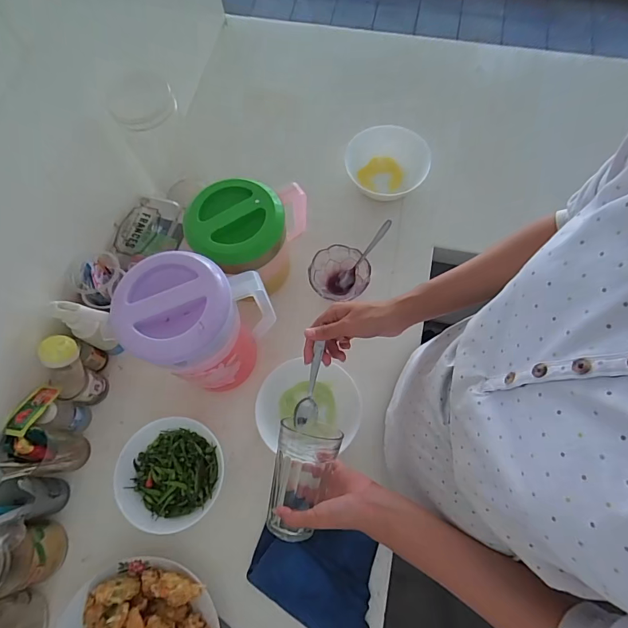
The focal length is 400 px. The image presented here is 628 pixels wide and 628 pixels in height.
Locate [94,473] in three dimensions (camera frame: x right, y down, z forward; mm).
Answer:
(-328, 238, 590)

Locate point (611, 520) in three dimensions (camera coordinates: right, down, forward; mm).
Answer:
(153, 107, 199)

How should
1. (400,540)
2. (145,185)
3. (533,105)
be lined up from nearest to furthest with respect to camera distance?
(400,540) < (145,185) < (533,105)

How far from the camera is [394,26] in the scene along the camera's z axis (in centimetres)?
206.8

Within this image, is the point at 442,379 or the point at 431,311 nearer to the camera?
the point at 442,379

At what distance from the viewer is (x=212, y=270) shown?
1.492 ft

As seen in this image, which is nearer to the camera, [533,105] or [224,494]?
[224,494]

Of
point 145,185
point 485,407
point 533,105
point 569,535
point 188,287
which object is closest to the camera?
point 569,535

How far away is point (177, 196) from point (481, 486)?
70.5 cm

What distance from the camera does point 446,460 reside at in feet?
1.24

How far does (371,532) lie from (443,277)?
28.1 cm

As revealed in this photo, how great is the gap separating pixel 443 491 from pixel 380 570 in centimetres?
22.2

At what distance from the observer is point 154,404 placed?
0.63m

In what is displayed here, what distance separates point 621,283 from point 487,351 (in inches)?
4.50

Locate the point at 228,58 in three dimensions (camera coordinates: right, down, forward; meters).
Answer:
(-0.175, -0.519, 0.851)

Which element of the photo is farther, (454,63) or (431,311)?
(454,63)

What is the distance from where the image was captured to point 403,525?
1.259 ft

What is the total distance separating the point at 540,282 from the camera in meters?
0.28

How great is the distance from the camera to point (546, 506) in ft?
0.76

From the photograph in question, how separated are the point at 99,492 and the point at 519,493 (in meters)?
0.57

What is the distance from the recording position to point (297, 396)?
1.978ft

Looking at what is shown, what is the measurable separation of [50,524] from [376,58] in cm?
102.5

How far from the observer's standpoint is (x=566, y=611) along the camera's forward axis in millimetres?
312
